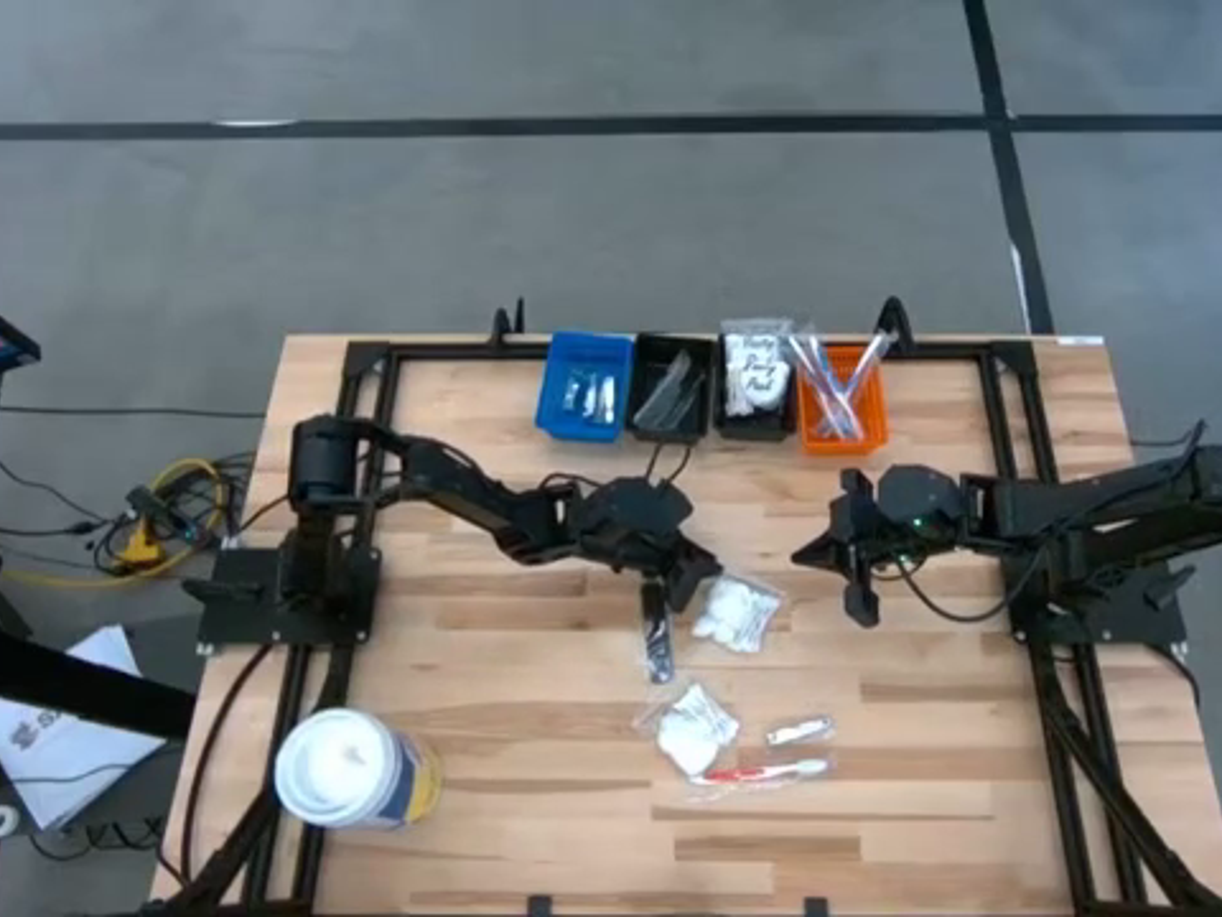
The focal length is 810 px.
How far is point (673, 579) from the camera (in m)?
0.917
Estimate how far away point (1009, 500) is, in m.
0.817
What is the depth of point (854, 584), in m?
0.871
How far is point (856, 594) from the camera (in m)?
0.864
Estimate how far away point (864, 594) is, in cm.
86.6
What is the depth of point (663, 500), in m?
0.950
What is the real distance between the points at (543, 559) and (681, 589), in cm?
15.7
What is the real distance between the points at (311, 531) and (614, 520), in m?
0.301
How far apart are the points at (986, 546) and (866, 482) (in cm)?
17.9
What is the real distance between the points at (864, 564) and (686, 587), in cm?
20.0
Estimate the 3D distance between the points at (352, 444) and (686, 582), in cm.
38.2
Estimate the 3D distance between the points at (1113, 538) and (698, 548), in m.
0.468
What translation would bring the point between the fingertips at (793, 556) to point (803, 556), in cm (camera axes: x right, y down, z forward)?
0.9, -0.2, -1.9
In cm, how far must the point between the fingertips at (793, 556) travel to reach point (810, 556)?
3.2
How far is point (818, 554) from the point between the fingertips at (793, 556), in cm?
4.2
